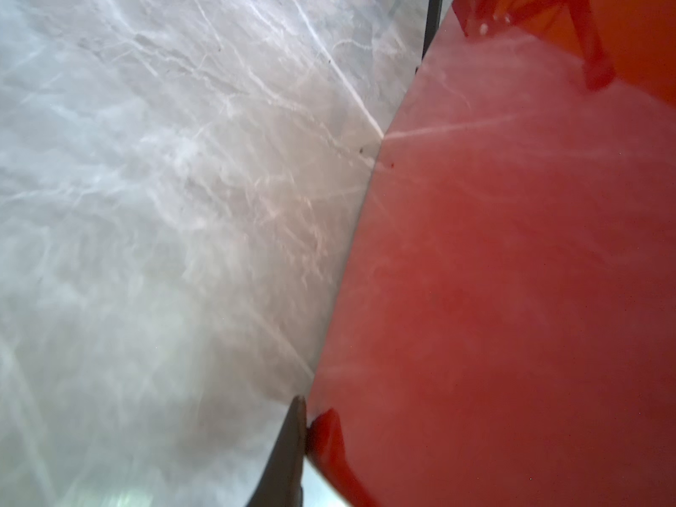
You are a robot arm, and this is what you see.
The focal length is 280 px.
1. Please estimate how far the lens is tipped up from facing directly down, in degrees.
about 26°
